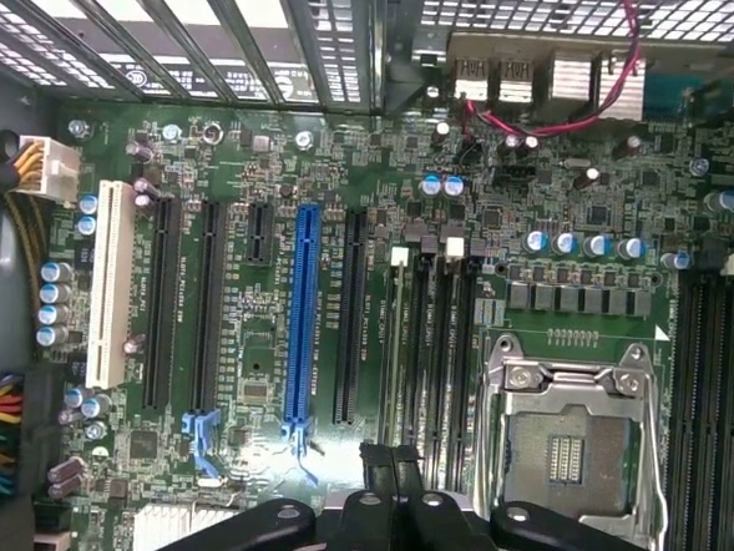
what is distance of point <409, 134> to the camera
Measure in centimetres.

about 21.4 cm

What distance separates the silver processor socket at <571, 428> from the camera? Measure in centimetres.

about 20.7 cm

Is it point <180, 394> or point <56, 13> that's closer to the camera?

point <56, 13>

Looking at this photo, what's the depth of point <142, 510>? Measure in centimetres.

about 20.6 cm

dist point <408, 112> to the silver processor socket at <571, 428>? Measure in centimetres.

about 15.2 cm

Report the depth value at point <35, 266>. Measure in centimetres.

about 21.0 cm

